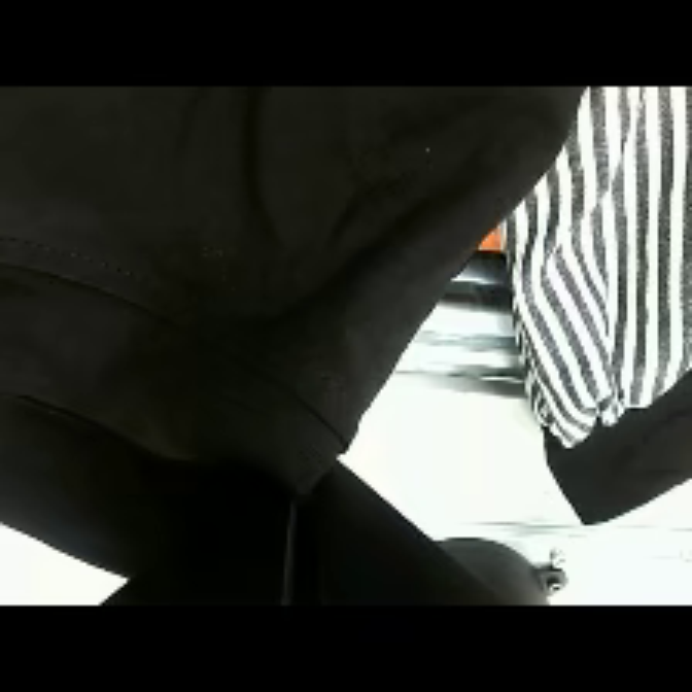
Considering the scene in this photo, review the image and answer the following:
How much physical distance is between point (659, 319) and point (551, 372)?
0.047m

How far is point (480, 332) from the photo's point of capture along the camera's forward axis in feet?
1.136

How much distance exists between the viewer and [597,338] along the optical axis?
0.967ft

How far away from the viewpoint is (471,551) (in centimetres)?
39.2

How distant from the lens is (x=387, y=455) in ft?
1.228

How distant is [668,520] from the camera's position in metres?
0.397

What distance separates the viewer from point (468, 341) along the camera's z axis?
34.8 cm

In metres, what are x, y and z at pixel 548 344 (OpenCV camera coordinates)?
(0.105, -0.016, 0.301)

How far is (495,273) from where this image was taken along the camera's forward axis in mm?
334

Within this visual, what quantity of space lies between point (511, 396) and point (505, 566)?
0.315 feet

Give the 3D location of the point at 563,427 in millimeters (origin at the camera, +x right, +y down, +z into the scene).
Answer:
(120, 21, 325)

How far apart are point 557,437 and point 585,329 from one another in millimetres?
66

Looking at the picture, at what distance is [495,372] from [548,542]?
0.113m

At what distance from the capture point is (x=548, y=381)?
0.311 meters

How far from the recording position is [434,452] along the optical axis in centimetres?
37.5

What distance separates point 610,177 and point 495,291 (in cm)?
8.1

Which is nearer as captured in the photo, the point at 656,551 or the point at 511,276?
the point at 511,276

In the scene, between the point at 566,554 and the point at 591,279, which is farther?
the point at 566,554

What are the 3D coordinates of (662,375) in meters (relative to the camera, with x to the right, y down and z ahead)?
(0.151, -0.003, 0.297)

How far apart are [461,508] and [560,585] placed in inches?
2.89

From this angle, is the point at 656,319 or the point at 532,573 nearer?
the point at 656,319
